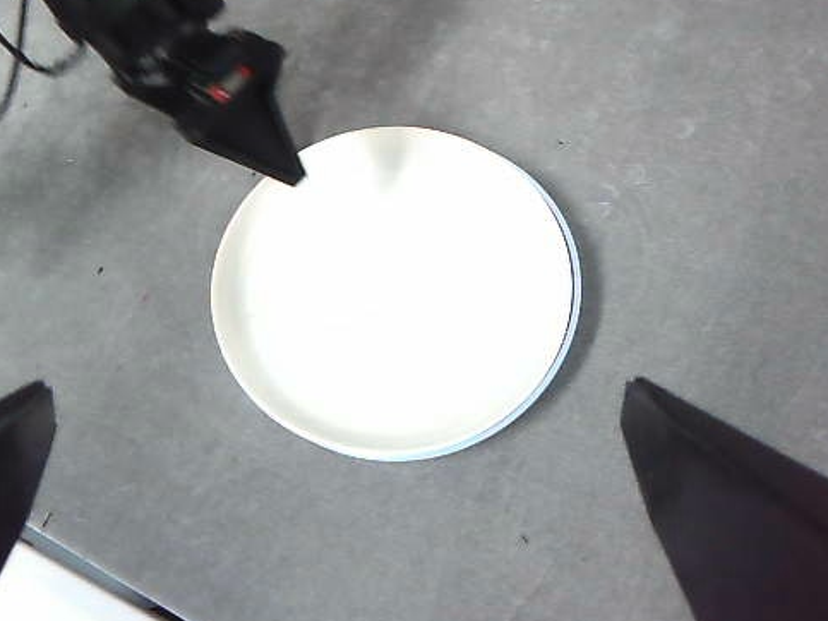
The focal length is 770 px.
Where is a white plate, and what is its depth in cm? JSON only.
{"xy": [395, 294], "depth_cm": 46.0}
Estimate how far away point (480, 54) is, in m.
0.53
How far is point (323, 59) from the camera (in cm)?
56.5
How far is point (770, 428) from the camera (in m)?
0.38
